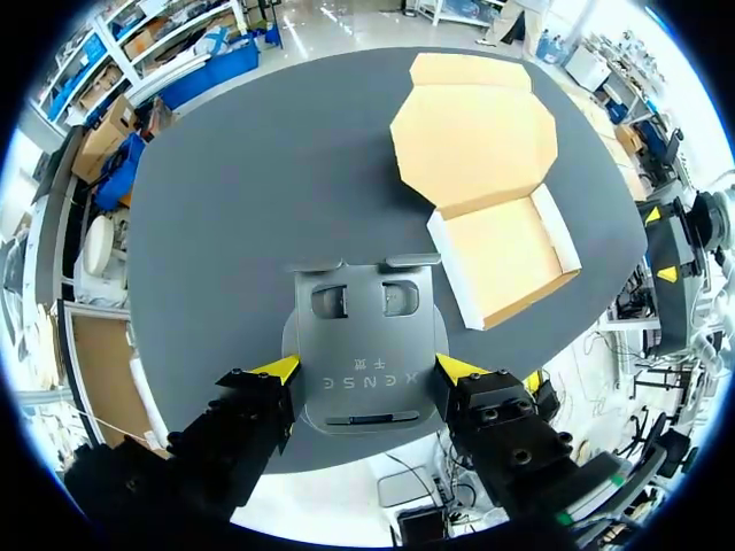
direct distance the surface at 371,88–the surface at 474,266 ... 35.0 centimetres
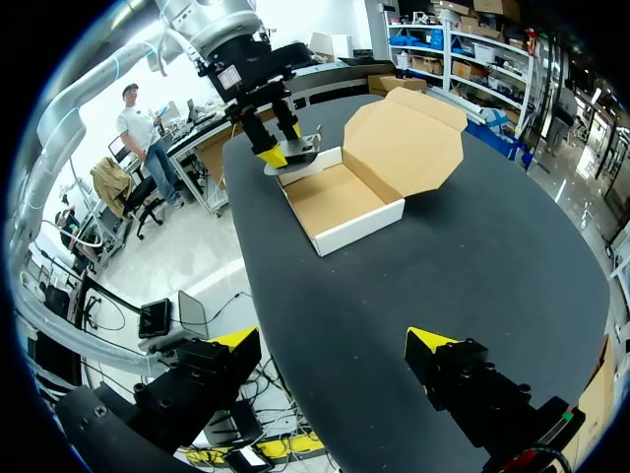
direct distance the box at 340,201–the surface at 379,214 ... 9.4 centimetres
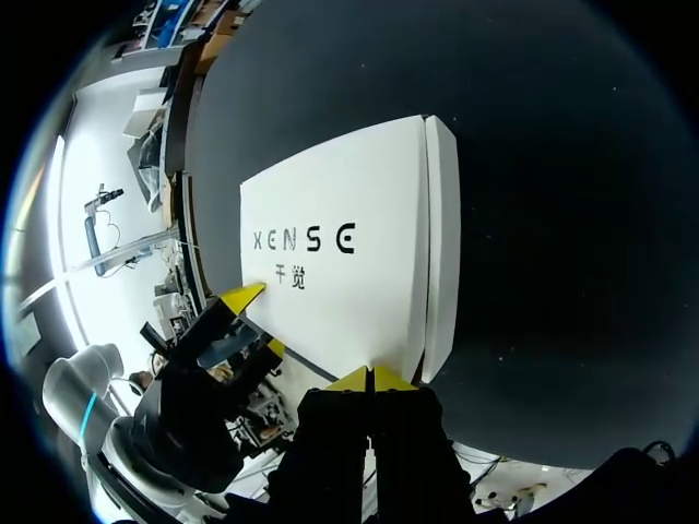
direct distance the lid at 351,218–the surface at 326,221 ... 1.8 centimetres
